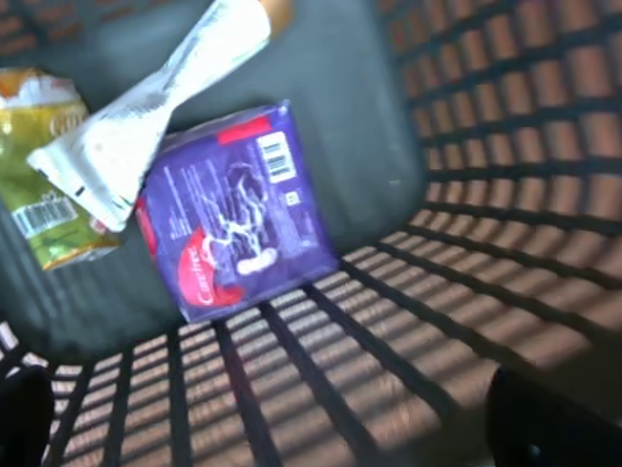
(1) Compared with the white sachet seen at (94, 163), is the basket seen at (488, 110) on the right or the left in the picture?
Solution: Right
(2) Moving the basket seen at (488, 110) horizontally to reach the pale green packet seen at (32, 107): right or left?
Solution: Left
(3) Does a forward translation of 100 millimetres leave the gripper's fingertips short of the point level with the basket seen at (488, 110)? (Y/N)
Solution: Y
